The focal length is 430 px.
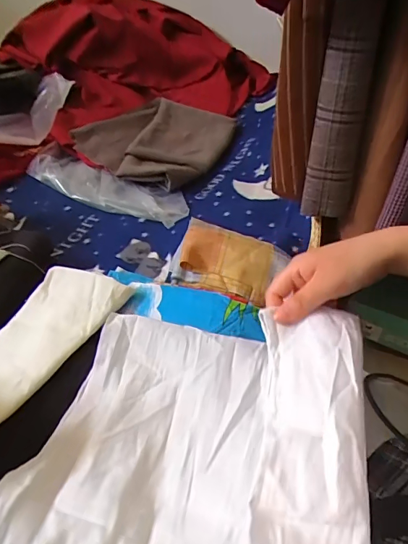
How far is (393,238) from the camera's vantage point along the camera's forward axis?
0.363m

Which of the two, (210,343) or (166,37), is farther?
(166,37)

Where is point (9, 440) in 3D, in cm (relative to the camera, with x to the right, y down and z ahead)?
(-18.6, 16.1, 40.6)

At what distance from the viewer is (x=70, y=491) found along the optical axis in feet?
1.102

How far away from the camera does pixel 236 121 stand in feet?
3.150

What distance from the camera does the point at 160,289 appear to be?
554 millimetres

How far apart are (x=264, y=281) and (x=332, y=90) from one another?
0.250m

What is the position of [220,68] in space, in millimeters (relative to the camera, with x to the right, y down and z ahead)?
(39, -484, 1014)

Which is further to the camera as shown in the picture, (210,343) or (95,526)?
(210,343)

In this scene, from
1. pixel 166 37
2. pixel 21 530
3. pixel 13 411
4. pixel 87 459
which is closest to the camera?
pixel 21 530

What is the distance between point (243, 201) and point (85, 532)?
1.837ft

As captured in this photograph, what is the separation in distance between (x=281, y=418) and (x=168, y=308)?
0.254 metres

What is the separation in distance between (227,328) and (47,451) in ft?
0.784

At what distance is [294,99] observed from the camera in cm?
53.2

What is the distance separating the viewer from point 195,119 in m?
0.962

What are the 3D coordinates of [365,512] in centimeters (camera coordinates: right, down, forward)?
(10.2, 15.2, 27.0)

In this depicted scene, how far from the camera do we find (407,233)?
36.3cm

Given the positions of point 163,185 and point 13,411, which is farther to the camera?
point 163,185

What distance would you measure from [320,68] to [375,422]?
1.282ft

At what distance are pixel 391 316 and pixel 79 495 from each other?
790 millimetres

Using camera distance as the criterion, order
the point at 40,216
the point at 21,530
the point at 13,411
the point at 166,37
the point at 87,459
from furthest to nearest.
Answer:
the point at 166,37 > the point at 40,216 > the point at 13,411 > the point at 87,459 > the point at 21,530

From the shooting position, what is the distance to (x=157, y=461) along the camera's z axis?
1.195 ft

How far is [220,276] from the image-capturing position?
1.873 ft
